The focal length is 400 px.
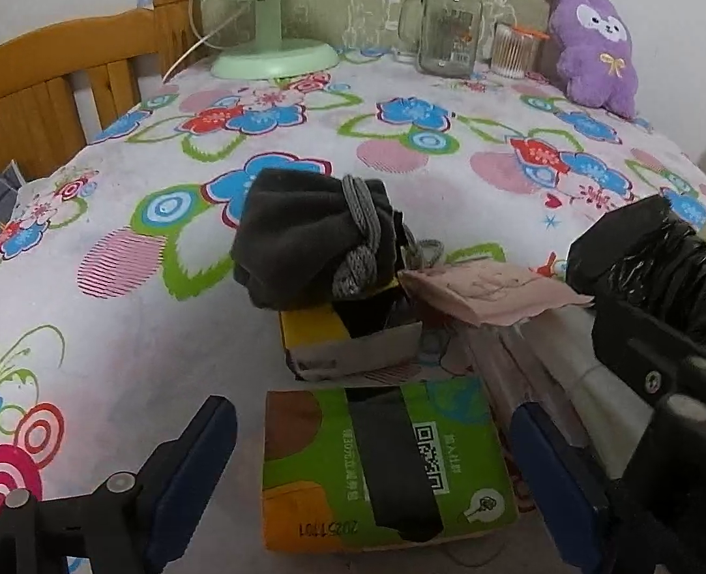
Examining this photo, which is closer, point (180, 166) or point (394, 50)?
point (180, 166)

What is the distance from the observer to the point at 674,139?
0.58 m

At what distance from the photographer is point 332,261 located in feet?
0.41

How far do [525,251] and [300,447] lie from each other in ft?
0.55

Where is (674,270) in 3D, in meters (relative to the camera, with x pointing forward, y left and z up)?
(0.103, -0.107, 0.006)

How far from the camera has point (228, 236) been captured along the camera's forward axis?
0.21 metres

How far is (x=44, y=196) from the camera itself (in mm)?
250

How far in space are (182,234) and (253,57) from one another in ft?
1.12

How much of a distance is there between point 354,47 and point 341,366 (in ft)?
1.90

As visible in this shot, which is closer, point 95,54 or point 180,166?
point 180,166

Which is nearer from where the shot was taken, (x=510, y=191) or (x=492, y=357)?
(x=492, y=357)

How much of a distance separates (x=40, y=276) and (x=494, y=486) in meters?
0.26

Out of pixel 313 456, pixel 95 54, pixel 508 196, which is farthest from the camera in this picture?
pixel 95 54

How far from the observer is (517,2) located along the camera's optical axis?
1.556 ft

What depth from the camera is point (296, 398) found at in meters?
0.12

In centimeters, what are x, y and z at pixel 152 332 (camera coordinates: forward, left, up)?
(16.6, 9.2, -2.0)

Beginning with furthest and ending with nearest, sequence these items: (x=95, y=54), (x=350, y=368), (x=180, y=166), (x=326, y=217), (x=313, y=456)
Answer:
(x=95, y=54)
(x=180, y=166)
(x=350, y=368)
(x=326, y=217)
(x=313, y=456)

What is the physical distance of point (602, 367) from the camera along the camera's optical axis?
10.7cm

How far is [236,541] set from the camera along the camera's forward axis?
10.8cm

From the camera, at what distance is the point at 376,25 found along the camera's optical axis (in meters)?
0.53

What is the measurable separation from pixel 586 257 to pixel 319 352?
0.11m

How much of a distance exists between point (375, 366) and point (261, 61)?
0.43m

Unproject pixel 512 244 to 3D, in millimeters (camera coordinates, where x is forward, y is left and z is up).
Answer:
(216, -91, 24)
